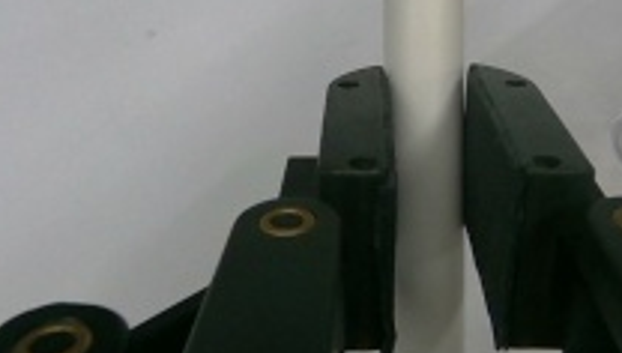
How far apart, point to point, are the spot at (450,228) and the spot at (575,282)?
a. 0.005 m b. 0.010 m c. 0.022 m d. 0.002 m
c.
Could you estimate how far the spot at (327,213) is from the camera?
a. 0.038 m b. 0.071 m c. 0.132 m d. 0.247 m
b.
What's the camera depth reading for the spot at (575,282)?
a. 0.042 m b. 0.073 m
b.
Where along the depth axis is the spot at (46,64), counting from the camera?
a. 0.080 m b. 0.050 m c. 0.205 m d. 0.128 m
c.
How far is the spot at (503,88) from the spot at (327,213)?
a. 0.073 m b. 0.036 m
b.
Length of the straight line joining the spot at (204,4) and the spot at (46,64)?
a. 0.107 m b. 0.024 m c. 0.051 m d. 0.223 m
c.
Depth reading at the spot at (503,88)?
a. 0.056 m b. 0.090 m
b.
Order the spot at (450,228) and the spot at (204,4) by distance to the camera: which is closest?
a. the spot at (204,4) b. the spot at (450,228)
b.
